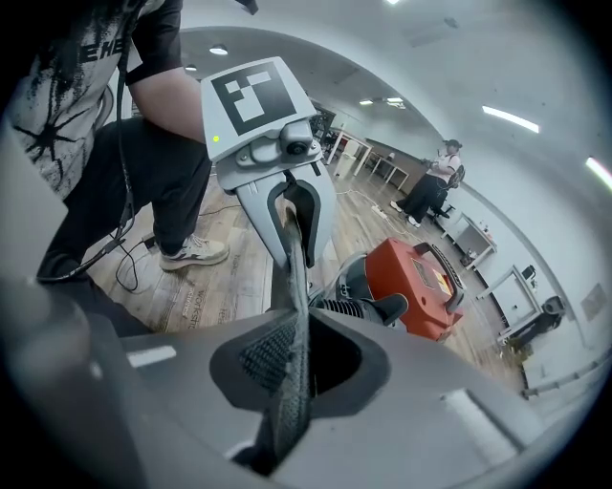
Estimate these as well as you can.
<question>Please compare point (x=404, y=132) and point (x=348, y=252) and say which is nearer to the camera.</question>
<answer>Point (x=348, y=252).</answer>
<question>Okay, point (x=227, y=128) versus point (x=400, y=172): which one's closer to the camera?</question>
<answer>Point (x=227, y=128).</answer>
<question>Tell me the distance from the viewpoint to point (x=402, y=281). In millimeters, please.</question>
<answer>Roughly 189 millimetres.</answer>
<question>How far is point (x=401, y=237) from me, looking through this camera? In millimeters, please.</question>
<answer>Roughly 1595 millimetres.</answer>
<question>Compute the depth of point (x=209, y=275) in camera coordinates. In millimeters, please.</question>
<answer>Roughly 501 millimetres.</answer>
